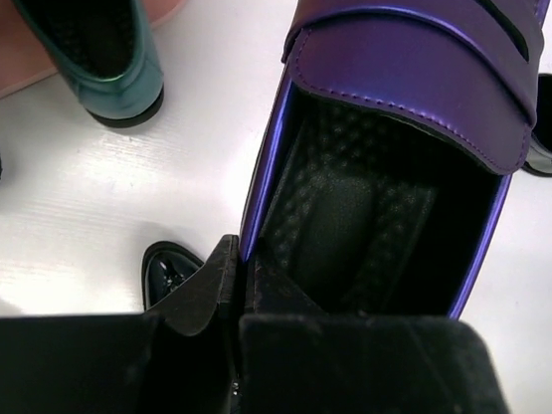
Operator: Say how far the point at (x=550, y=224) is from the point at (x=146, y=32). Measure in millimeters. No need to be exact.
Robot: 553
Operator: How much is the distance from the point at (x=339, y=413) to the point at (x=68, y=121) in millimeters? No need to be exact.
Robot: 399
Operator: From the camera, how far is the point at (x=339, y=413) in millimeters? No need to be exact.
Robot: 29
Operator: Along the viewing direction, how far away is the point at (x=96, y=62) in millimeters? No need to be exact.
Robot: 292
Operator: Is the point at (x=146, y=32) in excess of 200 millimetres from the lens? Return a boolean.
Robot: true
